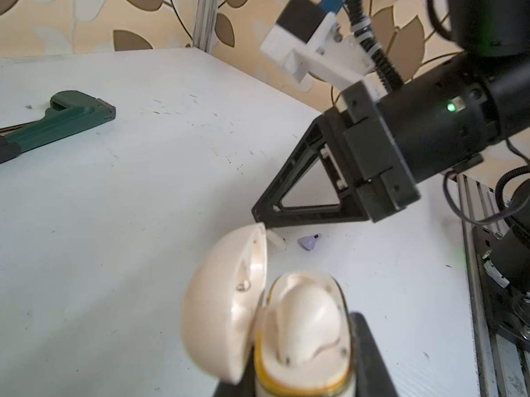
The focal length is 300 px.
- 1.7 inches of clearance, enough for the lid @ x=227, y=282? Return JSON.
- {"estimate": true}
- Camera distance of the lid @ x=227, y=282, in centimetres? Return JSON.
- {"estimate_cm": 7.5}
